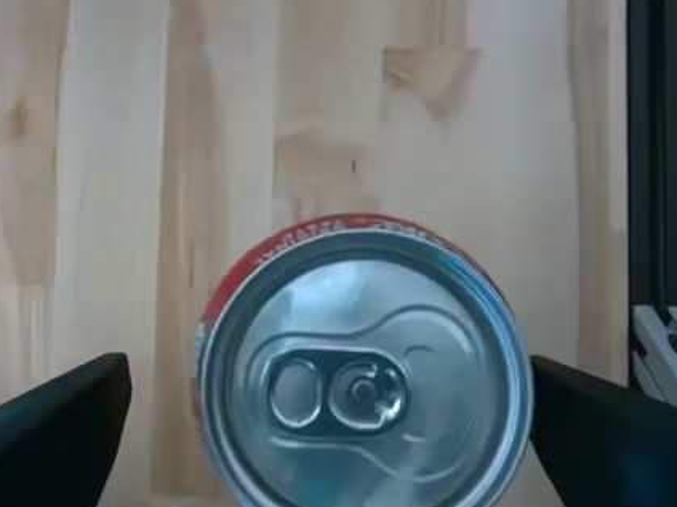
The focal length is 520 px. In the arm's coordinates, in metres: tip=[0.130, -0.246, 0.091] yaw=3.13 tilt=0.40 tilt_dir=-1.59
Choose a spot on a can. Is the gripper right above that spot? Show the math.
Can: at (362, 376)
Going straight down, the gripper lands at: (324, 377)
Offset right in the image ≈ 0.004 m
Offset up in the image ≈ 0.003 m
Image right, in the arm's axes = (cos(yaw), sin(yaw)) = (cos(3.13), sin(3.13)) = (-1.000, 0.012)
Image up, in the arm's axes = (-sin(yaw), cos(yaw)) = (-0.012, -1.000)
Move = offset right * image right + offset up * image up = 0.004 * (-1.000, 0.012) + 0.003 * (-0.012, -1.000) = (-0.004, -0.003) m
Goal = tip + move = (0.130, -0.246) + (-0.004, -0.003) = (0.126, -0.249) m
Distance to move = sqrt((-0.004)^2 + (-0.003)^2) = 0.005 m
Lined up (within 0.02 m)? 0.005 < 0.02, so yes
